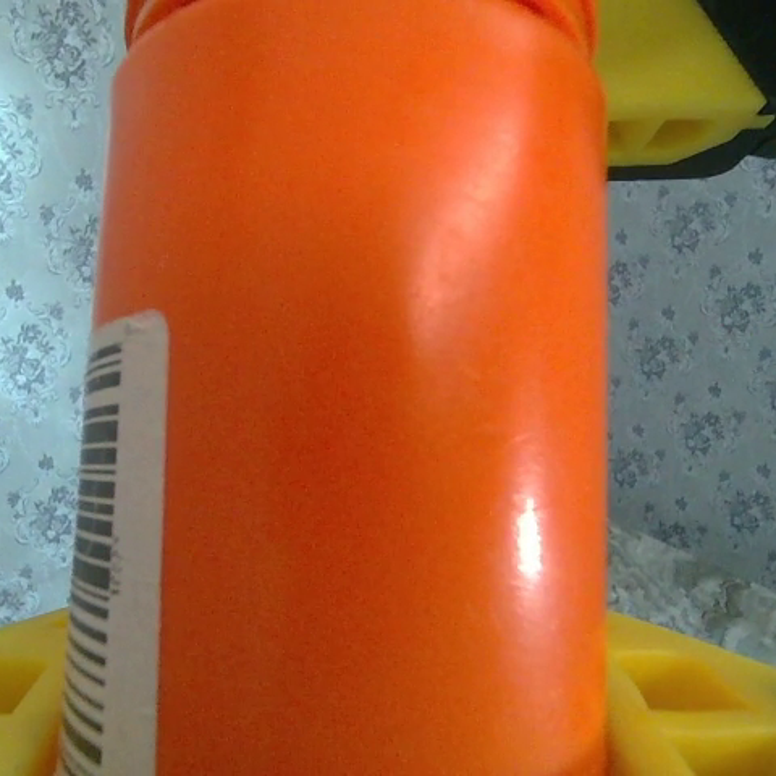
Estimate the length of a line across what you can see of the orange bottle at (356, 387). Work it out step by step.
Real span ≈ 4.8 cm
Endpoints: (89, 387), (603, 387)
Apparent span = 603 − 89 = 514 px
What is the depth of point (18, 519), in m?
0.462
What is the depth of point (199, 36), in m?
0.056
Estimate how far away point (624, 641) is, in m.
0.071
